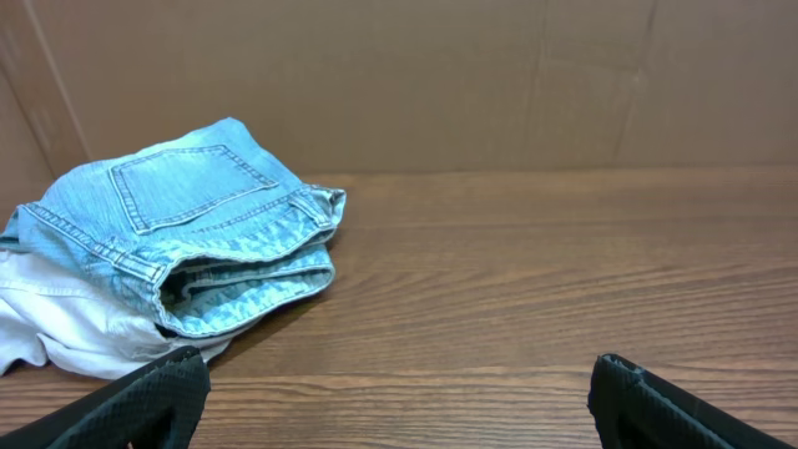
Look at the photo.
> Need the left-right offset of the blue cloth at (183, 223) wrt the fingertips. Give it in centimeters. Round it.
19 cm left to line up with the blue cloth.
> Estimate how much forward motion is left before the fingertips draw even with the blue cloth. Give it in centimeters. Round it.
Something like 24 cm.
